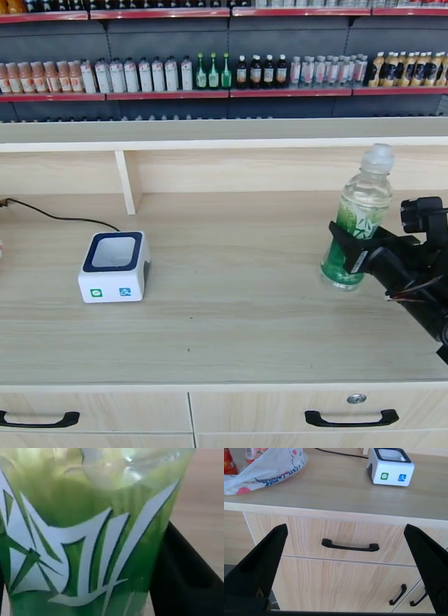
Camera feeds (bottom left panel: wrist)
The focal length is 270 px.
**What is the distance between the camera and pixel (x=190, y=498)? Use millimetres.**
286 millimetres from the camera.

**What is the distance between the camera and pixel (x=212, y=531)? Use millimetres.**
252 millimetres from the camera.

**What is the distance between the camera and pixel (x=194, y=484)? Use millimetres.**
305 millimetres from the camera.

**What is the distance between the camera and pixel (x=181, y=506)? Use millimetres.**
277 millimetres from the camera.

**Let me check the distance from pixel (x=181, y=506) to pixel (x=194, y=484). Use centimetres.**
I'd say 4.3 centimetres.

